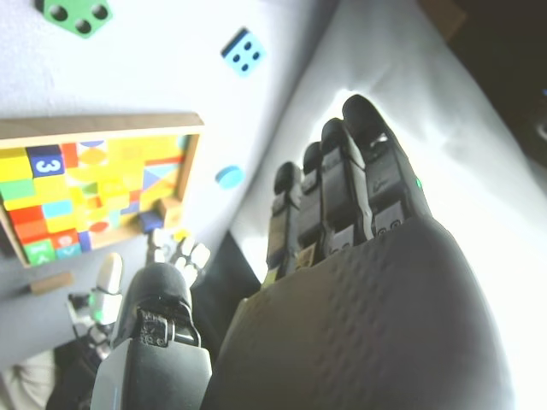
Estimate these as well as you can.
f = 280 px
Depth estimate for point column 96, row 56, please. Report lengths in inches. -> 9.1
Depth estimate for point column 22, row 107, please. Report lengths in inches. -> 8.9
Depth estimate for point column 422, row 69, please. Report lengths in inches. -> 13.2
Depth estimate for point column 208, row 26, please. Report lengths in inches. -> 10.6
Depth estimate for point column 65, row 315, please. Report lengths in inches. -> 21.2
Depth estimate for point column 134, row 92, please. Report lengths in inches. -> 10.9
